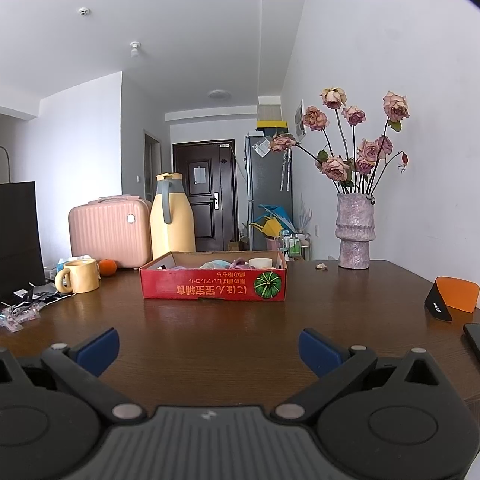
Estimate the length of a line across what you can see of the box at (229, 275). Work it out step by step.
Actual size ≈ 32.2 cm
Endpoints: (140, 275), (286, 275)
Size in the image = 286 − 140 = 146 px
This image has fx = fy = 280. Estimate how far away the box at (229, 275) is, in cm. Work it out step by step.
Depth = focal length × actual size ÷ size in the image = 280 × 32.2 ÷ 146 = 61.8 cm
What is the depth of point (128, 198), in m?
0.905
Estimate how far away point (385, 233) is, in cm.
93.2
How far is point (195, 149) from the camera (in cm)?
494.6
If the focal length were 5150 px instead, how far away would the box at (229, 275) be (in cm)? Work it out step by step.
Depth = focal length × actual size ÷ size in the image = 5150 × 32.2 ÷ 146 = 1135.8 cm
